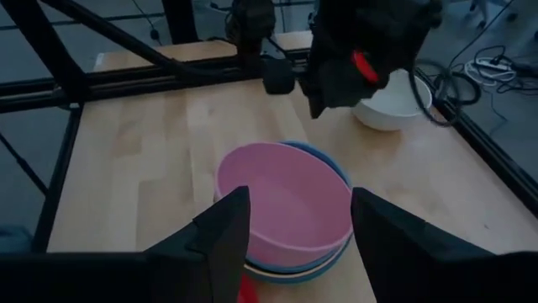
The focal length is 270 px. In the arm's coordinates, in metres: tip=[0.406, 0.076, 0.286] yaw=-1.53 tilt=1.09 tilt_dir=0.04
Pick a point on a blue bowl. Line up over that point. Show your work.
Blue bowl: pixel (313, 152)
Where the gripper would land: below the picture
Offset right in the picture ≈ 0.043 m
Offset up in the picture ≈ 0.179 m
Picture right, in the arm's axes = (cos(yaw), sin(yaw)) = (cos(-1.53), sin(-1.53)) = (0.041, -0.999)
Picture up, in the arm's axes = (-sin(yaw), cos(yaw)) = (0.999, 0.041)
Move = offset right * picture right + offset up * picture up = 0.043 * (0.041, -0.999) + 0.179 * (0.999, 0.041) = (0.181, -0.036) m
New position = tip + move = (0.406, 0.076) + (0.181, -0.036) = (0.587, 0.040) m
Length of the move = sqrt(0.181^2 + (-0.036)^2) = 0.185 m
Lined up already (within 0.02 m)? 0.185 >= 0.02, so no
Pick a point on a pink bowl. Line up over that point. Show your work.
Pink bowl: pixel (299, 192)
Where the gripper would land: below the picture
Offset right in the picture ≈ 0.023 m
Offset up in the picture ≈ 0.125 m
Picture right, in the arm's axes = (cos(yaw), sin(yaw)) = (cos(-1.53), sin(-1.53)) = (0.041, -0.999)
Picture up, in the arm's axes = (-sin(yaw), cos(yaw)) = (0.999, 0.041)
Move = offset right * picture right + offset up * picture up = 0.023 * (0.041, -0.999) + 0.125 * (0.999, 0.041) = (0.126, -0.018) m
New position = tip + move = (0.406, 0.076) + (0.126, -0.018) = (0.532, 0.058) m
Length of the move = sqrt(0.126^2 + (-0.018)^2) = 0.127 m
Lined up already (within 0.02 m)? 0.127 >= 0.02, so no
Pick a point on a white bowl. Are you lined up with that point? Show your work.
White bowl: pixel (378, 114)
Where the gripper would land: below the picture
Offset right in the picture ≈ 0.169 m
Offset up in the picture ≈ 0.297 m
Picture right, in the arm's axes = (cos(yaw), sin(yaw)) = (cos(-1.53), sin(-1.53)) = (0.041, -0.999)
Picture up, in the arm's axes = (-sin(yaw), cos(yaw)) = (0.999, 0.041)
Move = offset right * picture right + offset up * picture up = 0.169 * (0.041, -0.999) + 0.297 * (0.999, 0.041) = (0.304, -0.157) m
New position = tip + move = (0.406, 0.076) + (0.304, -0.157) = (0.710, -0.081) m
Length of the move = sqrt(0.304^2 + (-0.157)^2) = 0.342 m
Lined up (within 0.02 m)? 0.342 >= 0.02, so no
